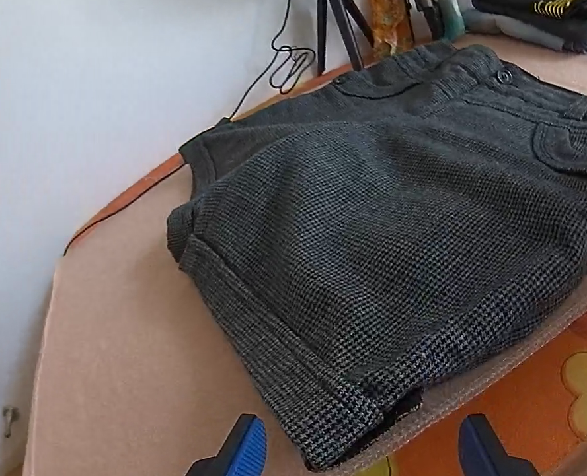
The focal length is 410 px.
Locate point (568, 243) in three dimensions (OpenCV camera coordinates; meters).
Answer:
(0.128, -0.003, 0.161)

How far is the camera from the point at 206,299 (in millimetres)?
261

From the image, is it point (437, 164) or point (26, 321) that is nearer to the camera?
point (437, 164)

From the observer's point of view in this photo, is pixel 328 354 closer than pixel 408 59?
Yes

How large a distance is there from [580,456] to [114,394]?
28.9 cm

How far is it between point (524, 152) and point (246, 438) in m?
0.259

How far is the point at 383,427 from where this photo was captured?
0.442ft

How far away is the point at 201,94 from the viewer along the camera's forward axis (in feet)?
2.029

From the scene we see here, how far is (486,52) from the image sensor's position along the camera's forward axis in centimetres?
36.1

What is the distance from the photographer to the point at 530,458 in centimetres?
12.7

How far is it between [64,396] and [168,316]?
0.120 metres

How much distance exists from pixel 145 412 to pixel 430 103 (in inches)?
13.25

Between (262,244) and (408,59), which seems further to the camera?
(408,59)

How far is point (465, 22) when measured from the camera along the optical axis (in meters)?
0.599

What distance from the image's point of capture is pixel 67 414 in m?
0.268

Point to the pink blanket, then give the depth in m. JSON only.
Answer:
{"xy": [120, 354], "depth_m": 0.293}

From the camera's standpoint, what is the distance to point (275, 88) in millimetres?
649

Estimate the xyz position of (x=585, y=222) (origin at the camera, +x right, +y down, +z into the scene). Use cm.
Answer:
(14.0, -1.4, 16.3)
